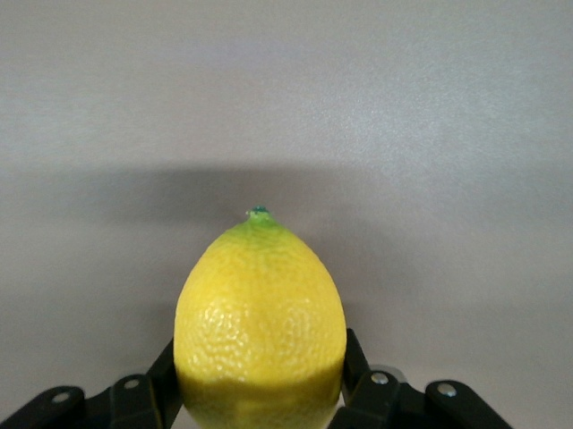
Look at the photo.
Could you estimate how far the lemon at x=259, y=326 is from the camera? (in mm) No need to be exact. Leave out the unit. 105
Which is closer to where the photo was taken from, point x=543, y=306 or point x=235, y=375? point x=235, y=375
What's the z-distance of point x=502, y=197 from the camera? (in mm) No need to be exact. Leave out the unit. 165
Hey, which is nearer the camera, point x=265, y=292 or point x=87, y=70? point x=265, y=292
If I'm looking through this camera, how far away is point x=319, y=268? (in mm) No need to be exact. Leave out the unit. 127
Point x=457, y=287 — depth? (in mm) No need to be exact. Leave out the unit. 173
